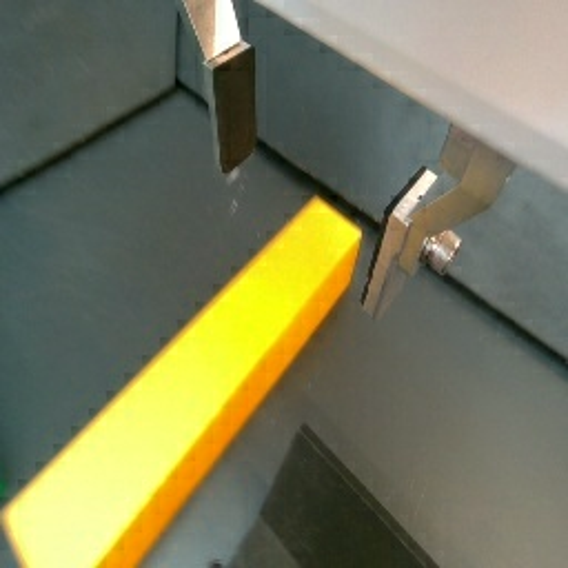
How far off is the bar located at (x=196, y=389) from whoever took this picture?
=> 6.3 inches
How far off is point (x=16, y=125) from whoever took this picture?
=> 10.8 inches
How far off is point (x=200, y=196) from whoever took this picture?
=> 11.1 inches
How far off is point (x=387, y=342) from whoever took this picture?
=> 8.8 inches
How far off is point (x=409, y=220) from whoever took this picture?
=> 4.2 inches
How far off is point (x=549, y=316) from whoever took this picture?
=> 8.7 inches
